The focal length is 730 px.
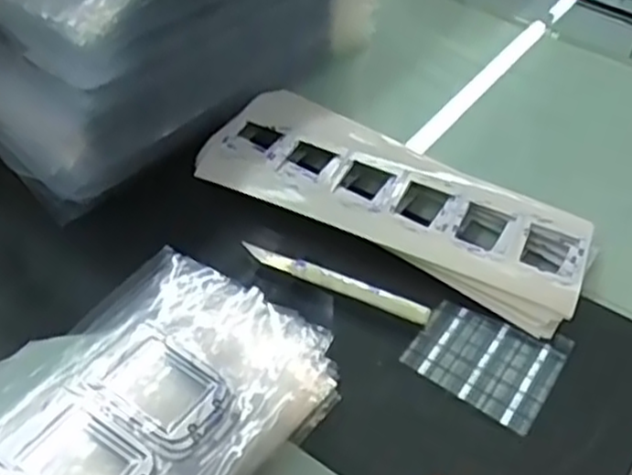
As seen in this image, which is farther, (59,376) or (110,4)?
(110,4)

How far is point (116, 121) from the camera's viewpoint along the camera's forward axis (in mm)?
410

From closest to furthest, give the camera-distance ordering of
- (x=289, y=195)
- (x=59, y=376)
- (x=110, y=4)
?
1. (x=59, y=376)
2. (x=110, y=4)
3. (x=289, y=195)

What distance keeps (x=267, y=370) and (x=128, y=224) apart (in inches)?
8.12

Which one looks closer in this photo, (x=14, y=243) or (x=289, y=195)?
(x=289, y=195)

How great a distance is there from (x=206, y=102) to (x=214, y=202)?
0.075 metres

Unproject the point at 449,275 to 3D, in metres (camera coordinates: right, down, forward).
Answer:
(0.074, 0.021, 0.405)

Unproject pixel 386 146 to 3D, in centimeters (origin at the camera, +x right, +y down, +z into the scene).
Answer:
(4.6, -5.9, 47.7)

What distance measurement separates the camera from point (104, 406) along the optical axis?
0.276 metres

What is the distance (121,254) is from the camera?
1.530 ft

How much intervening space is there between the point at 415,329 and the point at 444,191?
0.335 feet

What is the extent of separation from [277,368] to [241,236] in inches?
6.54

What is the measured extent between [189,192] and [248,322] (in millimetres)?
160

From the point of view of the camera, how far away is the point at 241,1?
0.456 meters

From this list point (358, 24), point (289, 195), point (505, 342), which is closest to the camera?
point (505, 342)

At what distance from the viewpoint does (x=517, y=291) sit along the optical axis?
394 mm

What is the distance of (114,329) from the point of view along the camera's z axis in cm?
30.5

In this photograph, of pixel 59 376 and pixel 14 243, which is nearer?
pixel 59 376

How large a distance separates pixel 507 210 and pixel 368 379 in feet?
0.471

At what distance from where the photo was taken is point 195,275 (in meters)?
0.325

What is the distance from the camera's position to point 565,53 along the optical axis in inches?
24.22

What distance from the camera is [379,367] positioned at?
37.3 cm

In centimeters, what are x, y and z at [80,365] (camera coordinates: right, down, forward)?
(-9.4, 5.1, 28.9)
